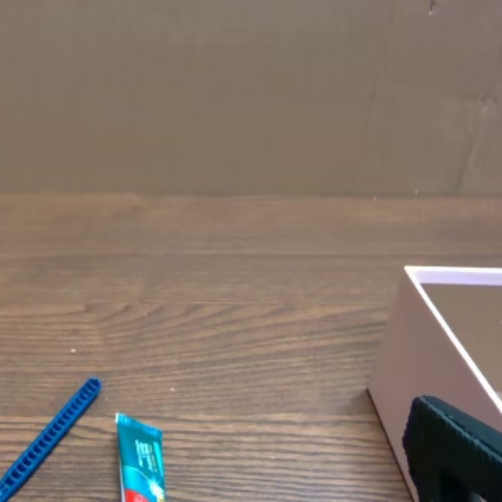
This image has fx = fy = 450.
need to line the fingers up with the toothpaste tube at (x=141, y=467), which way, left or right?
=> Left for the toothpaste tube at (x=141, y=467).
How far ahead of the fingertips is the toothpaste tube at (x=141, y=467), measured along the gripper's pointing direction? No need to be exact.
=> 10 cm forward.
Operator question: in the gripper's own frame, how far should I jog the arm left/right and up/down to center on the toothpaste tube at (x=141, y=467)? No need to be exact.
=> Move 2 cm left and 14 cm down.
